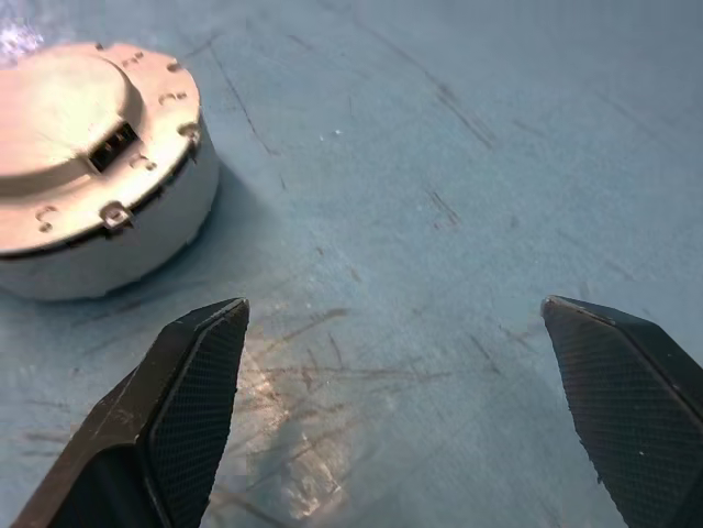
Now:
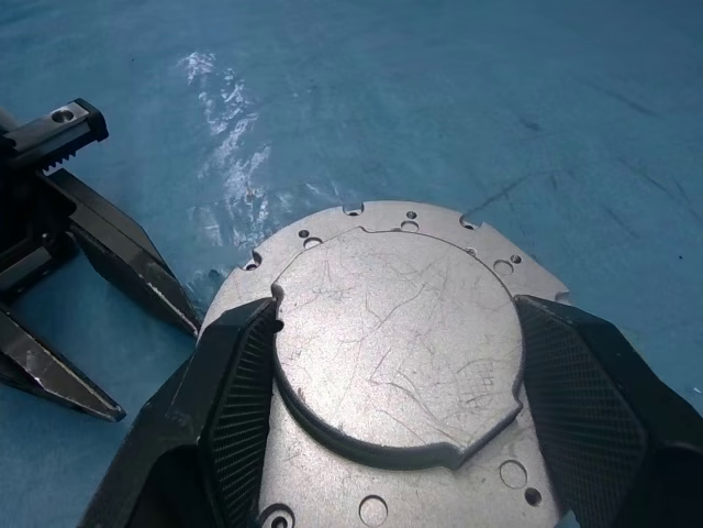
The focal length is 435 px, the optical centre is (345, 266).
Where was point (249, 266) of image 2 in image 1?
out of view
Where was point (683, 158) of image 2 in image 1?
out of view
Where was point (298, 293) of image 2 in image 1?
out of view
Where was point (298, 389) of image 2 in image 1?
out of view
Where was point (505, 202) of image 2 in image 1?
[210, 52]
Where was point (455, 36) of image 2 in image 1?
out of view
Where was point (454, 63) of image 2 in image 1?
out of view
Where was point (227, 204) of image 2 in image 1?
out of view
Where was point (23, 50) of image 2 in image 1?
out of view
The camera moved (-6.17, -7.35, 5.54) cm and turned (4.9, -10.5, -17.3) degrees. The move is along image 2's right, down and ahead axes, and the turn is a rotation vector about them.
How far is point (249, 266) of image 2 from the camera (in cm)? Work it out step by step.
In image 1: out of view, so can't triangulate
Depth by eye ≈ 11.8 cm
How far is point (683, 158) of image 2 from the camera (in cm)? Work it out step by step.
In image 1: out of view, so can't triangulate
Depth by eye ≈ 19.9 cm
